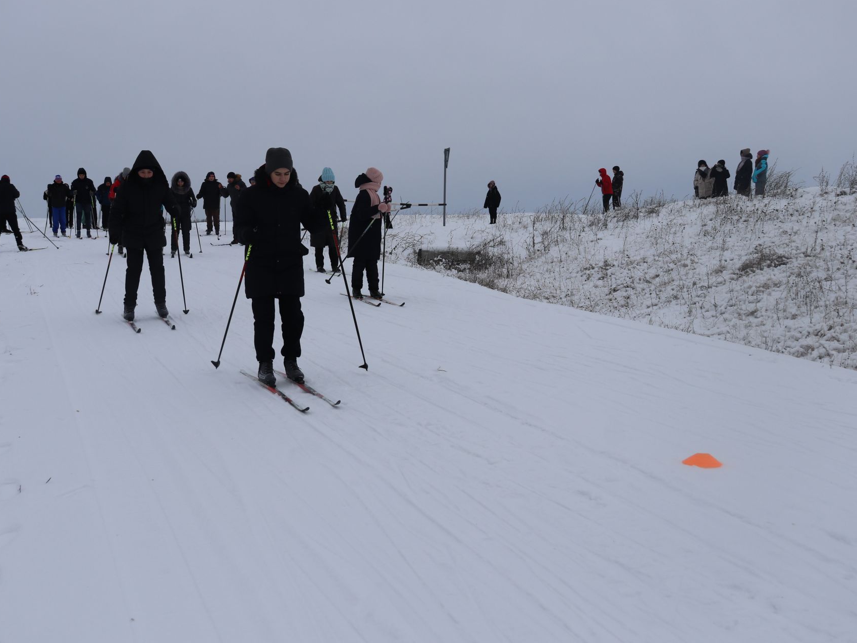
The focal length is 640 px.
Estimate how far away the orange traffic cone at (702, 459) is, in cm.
415.2
